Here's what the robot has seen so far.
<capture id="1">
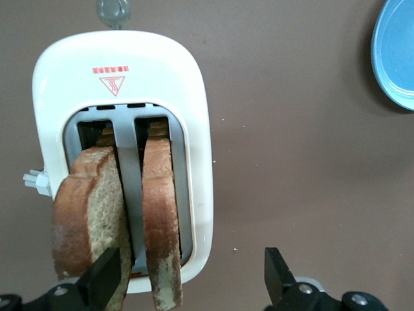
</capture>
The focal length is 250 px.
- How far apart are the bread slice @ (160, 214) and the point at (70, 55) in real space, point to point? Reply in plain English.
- About 125 mm, straight-line.
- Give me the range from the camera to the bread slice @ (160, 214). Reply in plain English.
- Depth: 131 mm.
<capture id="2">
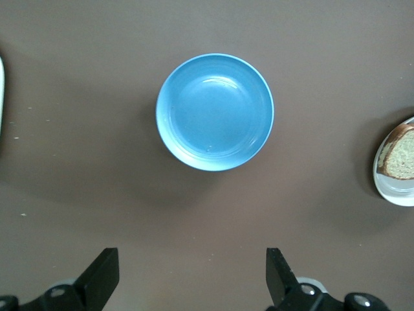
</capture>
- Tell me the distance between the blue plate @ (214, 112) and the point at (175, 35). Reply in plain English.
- Just about 139 mm.
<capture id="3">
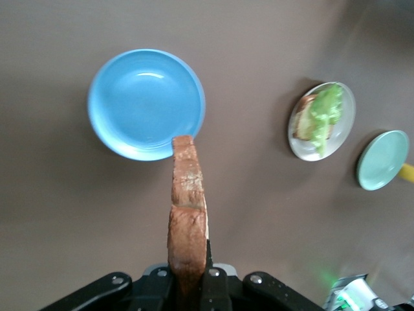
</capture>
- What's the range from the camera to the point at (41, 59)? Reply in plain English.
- The depth is 380 mm.
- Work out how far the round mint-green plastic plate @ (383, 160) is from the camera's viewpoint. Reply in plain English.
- 787 mm, roughly.
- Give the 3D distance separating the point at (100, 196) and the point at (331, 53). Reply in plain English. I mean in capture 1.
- That's roughly 353 mm.
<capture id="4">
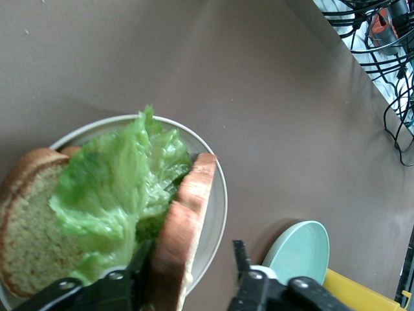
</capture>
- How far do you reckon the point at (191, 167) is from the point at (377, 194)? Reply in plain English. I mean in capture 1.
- I'd say 380 mm.
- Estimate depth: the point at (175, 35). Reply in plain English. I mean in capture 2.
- It's 398 mm away.
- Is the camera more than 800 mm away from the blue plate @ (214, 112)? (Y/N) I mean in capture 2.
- N
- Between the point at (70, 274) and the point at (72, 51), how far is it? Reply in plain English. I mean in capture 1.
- Around 139 mm, point to point.
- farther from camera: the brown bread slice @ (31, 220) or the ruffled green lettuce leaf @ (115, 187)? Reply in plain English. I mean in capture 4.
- The ruffled green lettuce leaf is further.
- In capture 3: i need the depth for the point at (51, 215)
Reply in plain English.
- Roughly 477 mm from the viewpoint.
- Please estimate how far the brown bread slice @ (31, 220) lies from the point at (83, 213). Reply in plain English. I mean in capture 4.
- Best guess: 28 mm.
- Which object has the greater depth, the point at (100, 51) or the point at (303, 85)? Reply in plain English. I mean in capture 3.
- The point at (303, 85), it's more distant.
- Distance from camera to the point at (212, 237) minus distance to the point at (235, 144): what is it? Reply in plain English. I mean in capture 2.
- That's about 81 mm.
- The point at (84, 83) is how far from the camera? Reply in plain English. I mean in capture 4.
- Roughly 197 mm from the viewpoint.
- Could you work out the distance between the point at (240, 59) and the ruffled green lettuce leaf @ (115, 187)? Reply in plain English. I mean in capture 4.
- About 207 mm.
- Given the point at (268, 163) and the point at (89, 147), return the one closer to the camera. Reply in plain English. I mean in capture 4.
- the point at (89, 147)
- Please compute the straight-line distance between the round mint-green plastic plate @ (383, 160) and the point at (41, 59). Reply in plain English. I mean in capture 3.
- 919 mm or so.
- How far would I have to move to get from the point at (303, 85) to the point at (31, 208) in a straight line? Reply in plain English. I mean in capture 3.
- Approximately 617 mm.
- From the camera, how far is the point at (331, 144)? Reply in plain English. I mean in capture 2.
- It's roughly 482 mm from the lens.
